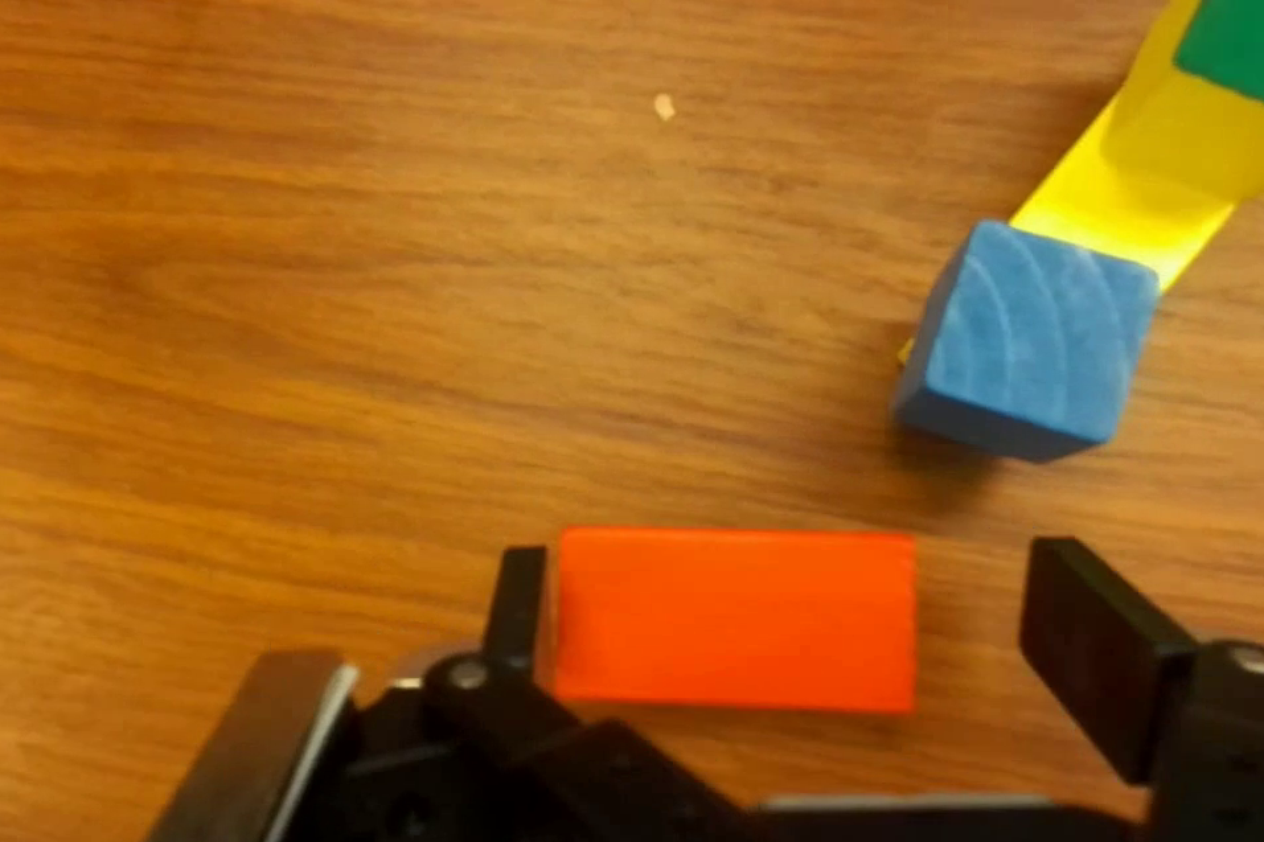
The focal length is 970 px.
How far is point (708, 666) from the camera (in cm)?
16.5
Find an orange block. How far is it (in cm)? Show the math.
Position in the image: (734, 619)
Endpoints: (724, 706), (731, 529)
Apparent size = √((731 - 724)² + (706 - 529)²) = 177 px
Actual size ≈ 3.0 cm
Distance = focal length × actual size / apparent size = 970 × 3.0 / 177 = 16.4 cm
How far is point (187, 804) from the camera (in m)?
0.093
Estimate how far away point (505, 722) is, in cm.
10.5
